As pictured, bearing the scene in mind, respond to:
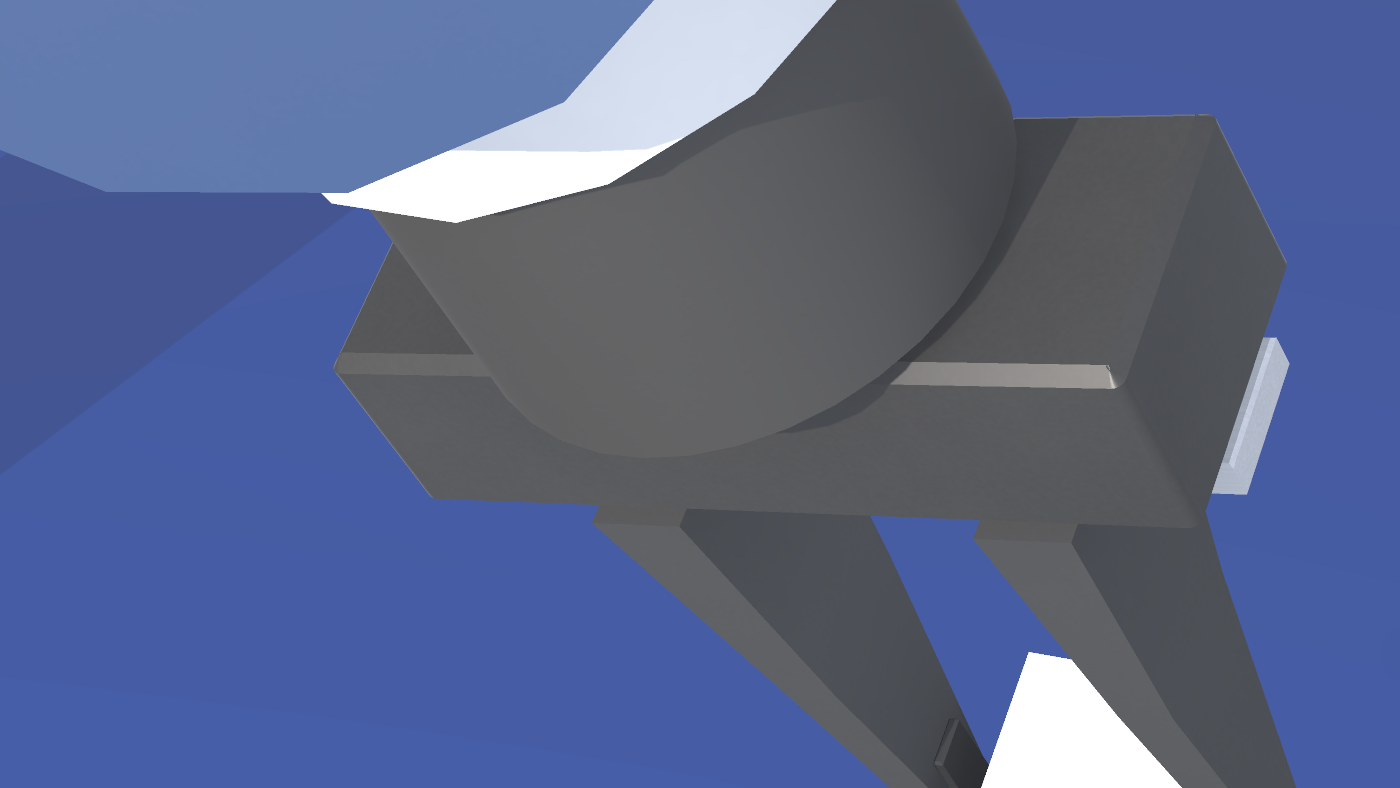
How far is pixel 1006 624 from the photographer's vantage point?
1.028 m

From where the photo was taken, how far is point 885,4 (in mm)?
438

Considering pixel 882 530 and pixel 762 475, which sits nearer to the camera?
pixel 762 475

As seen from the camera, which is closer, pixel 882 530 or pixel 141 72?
pixel 141 72

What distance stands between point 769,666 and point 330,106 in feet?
0.592

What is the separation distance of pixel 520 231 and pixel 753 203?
0.082 ft

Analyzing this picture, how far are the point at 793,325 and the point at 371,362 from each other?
73 millimetres

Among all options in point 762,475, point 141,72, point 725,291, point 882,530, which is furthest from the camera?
point 882,530

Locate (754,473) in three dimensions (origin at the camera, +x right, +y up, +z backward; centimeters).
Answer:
(0.7, -0.9, -48.7)

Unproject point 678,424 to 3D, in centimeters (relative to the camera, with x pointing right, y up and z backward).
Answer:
(-0.2, -0.3, -45.6)

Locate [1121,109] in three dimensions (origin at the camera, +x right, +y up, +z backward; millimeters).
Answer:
(128, 86, -1235)

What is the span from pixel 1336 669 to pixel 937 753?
463 mm

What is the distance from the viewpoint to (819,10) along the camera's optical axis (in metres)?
0.421

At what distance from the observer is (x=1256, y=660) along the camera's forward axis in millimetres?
1015

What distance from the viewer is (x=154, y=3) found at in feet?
1.219

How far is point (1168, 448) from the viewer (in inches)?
17.93

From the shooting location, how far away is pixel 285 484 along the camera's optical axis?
1.081 meters

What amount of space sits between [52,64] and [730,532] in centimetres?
16.4

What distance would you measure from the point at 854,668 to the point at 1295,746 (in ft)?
1.510

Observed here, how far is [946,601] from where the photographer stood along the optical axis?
1.036 m

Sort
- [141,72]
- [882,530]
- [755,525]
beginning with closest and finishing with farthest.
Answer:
[141,72], [755,525], [882,530]

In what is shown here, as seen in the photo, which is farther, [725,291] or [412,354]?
[412,354]

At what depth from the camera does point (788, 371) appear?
450 mm
